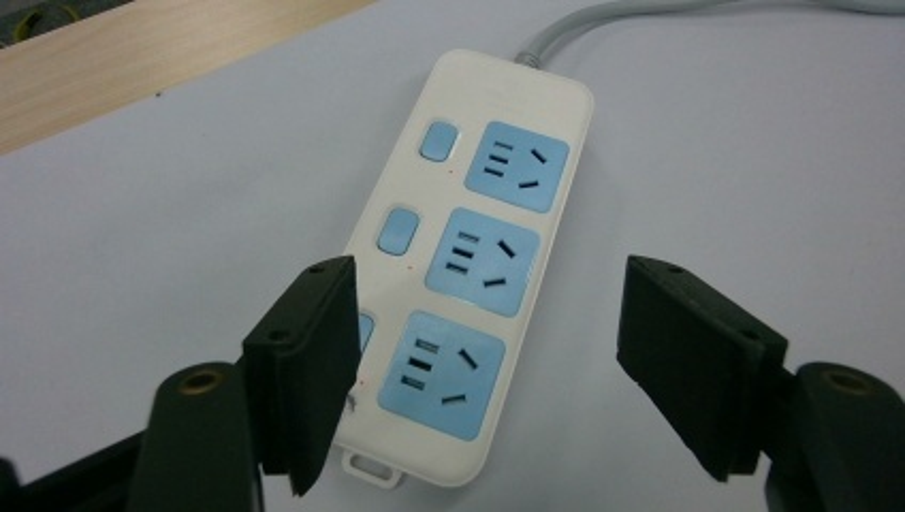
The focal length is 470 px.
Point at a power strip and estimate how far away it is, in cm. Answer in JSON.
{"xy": [451, 242], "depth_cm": 17.0}
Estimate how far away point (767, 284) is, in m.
0.207
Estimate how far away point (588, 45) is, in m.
0.251
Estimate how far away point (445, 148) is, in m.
0.185
